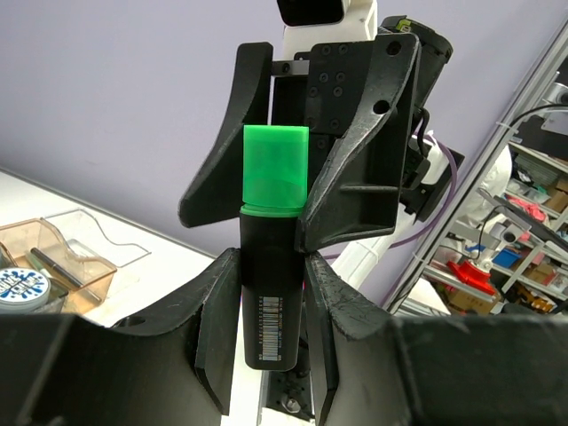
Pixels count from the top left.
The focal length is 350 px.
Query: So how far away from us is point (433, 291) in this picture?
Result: 1.199 metres
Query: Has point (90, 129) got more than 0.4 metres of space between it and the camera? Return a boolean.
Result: true
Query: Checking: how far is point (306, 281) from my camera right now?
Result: 0.119 metres
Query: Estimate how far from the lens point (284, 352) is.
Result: 0.155 metres
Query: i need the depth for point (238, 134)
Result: 0.183 metres
